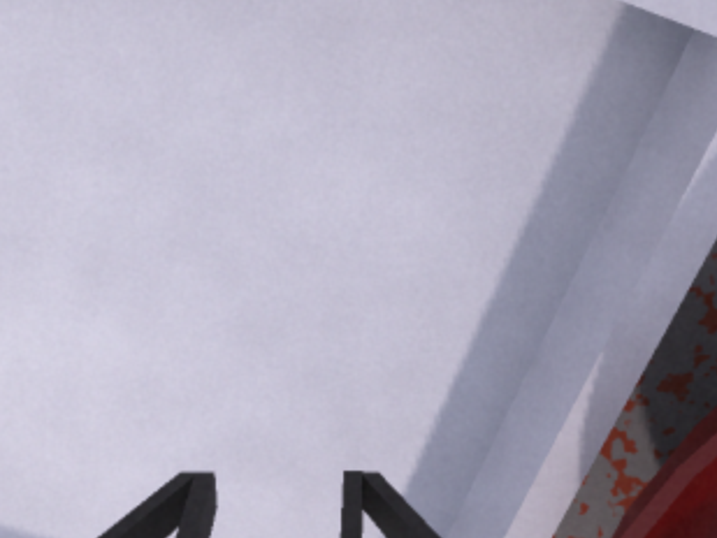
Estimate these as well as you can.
the tray @ [121, 240] observed depth (inches)	7.4
the surface at [611, 182] depth value (inches)	7.0
the surface at [228, 235] z-depth (inches)	7.3
the surface at [149, 121] depth (inches)	7.0
the surface at [641, 33] z distance from camera (inches)	6.6
